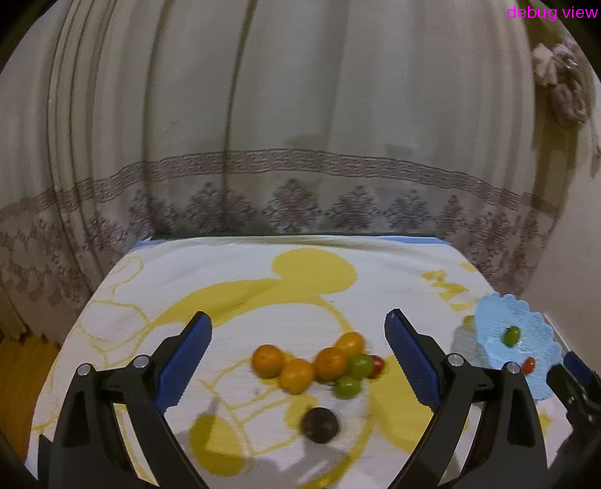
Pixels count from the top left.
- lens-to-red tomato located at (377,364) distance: 23.7 centimetres.
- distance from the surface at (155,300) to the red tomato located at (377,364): 33.1 centimetres.
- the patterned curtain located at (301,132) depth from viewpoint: 43.8 centimetres.
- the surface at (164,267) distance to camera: 37.6 centimetres.
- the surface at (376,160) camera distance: 48.0 centimetres.
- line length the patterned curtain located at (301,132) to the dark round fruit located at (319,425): 48.9 centimetres.
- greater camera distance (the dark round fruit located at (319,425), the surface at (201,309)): The surface at (201,309).
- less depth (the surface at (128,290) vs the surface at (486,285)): The surface at (128,290).
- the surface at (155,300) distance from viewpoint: 30.7 centimetres.
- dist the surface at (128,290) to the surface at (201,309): 15.6 centimetres.
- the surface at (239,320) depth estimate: 30.6 centimetres.
